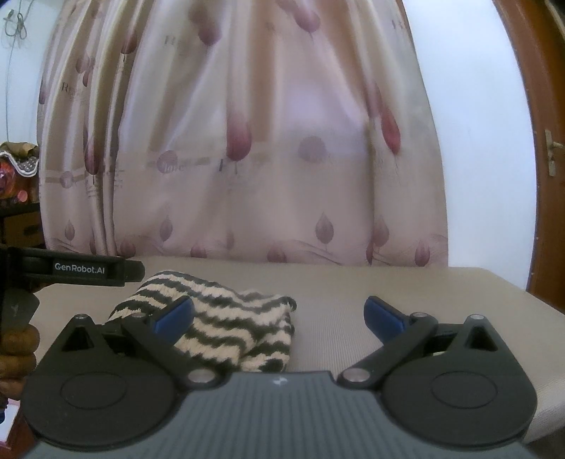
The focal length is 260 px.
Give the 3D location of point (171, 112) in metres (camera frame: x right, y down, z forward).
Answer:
(-0.369, -0.409, 0.731)

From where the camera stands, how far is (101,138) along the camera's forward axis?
0.72m

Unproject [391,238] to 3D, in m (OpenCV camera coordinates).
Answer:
(0.298, 0.000, 0.693)

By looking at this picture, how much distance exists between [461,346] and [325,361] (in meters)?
0.27

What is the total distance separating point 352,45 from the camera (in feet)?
1.92

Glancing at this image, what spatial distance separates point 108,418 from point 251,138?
27.60 inches

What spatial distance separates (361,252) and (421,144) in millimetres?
364

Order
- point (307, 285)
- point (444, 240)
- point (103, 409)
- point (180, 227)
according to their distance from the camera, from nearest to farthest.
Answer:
point (103, 409), point (307, 285), point (444, 240), point (180, 227)

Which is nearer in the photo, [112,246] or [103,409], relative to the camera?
[103,409]

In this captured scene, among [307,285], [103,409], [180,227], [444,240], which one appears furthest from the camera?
[180,227]

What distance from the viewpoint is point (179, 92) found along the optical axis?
717 millimetres

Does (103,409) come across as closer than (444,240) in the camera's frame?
Yes

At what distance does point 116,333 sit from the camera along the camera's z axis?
0.233 ft

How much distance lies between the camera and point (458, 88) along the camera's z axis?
603 mm

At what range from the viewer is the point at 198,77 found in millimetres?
709

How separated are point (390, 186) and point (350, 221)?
0.507 feet

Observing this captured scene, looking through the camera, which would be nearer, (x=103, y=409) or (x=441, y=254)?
(x=103, y=409)

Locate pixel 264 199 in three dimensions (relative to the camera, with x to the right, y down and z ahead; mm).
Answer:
(-56, -107, 718)

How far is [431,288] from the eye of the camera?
53.2 centimetres

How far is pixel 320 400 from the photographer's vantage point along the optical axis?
5.0 cm

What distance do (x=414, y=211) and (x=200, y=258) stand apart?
26.12 inches

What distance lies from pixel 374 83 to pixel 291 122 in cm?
26.0

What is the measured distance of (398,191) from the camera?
0.65 metres
